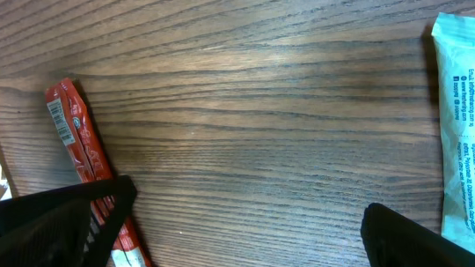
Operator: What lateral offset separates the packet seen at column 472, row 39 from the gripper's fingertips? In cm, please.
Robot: Right: 8.8 cm
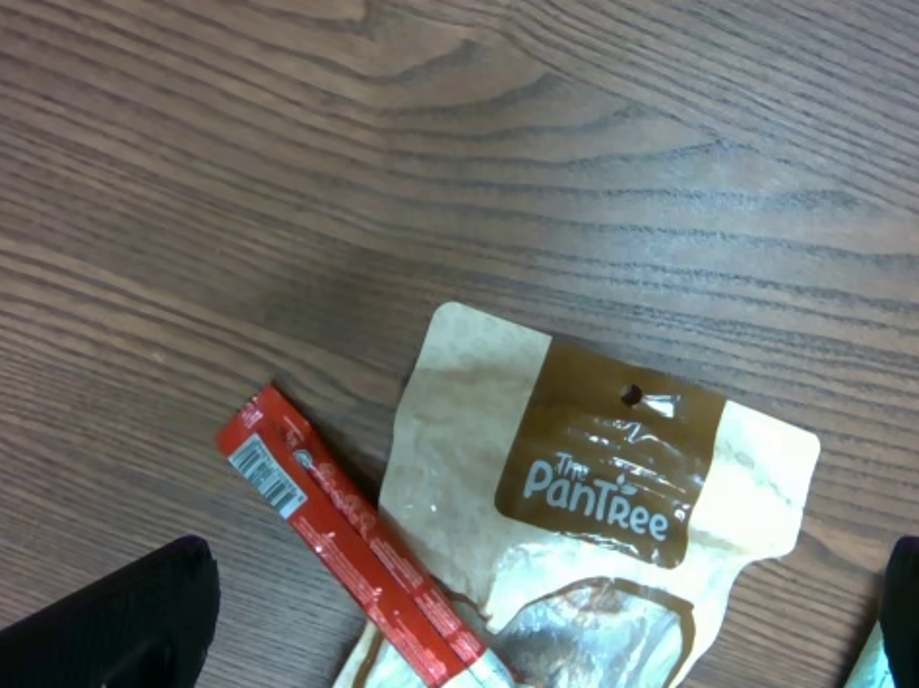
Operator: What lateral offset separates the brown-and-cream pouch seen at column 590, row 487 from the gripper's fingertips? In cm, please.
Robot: Right: 1.8 cm
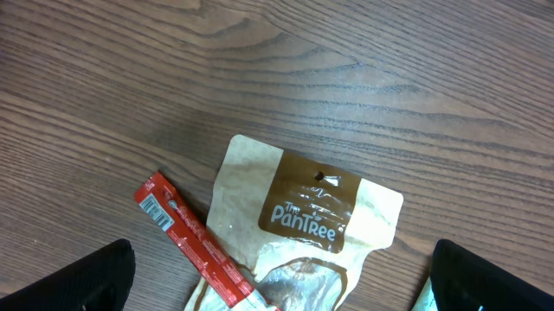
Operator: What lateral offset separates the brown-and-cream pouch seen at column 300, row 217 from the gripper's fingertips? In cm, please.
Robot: Right: 1.8 cm
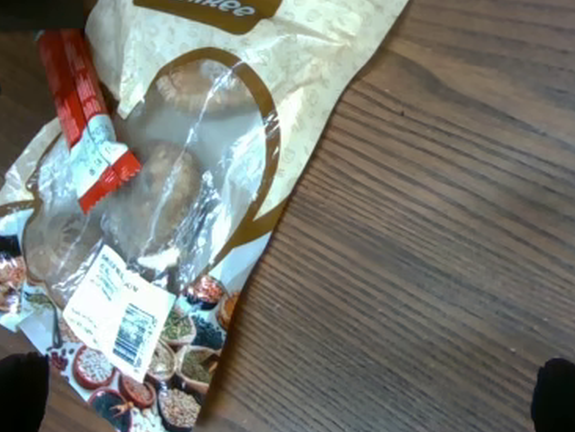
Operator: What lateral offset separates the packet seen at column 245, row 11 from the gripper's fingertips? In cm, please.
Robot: Left: 2.0 cm
